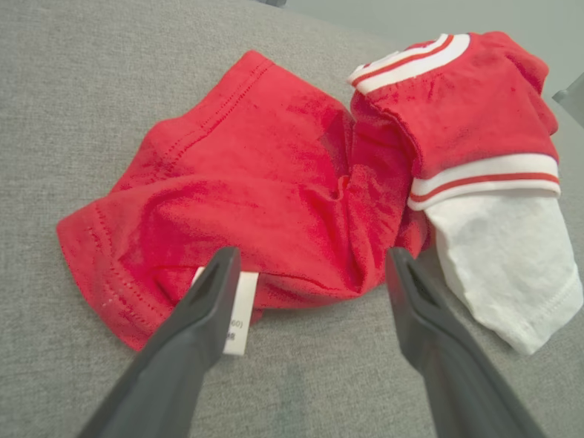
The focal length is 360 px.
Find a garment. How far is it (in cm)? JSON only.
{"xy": [293, 210], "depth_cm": 17.1}
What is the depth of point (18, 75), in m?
0.184
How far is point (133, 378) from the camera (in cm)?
6.5
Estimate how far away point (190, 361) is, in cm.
7.3
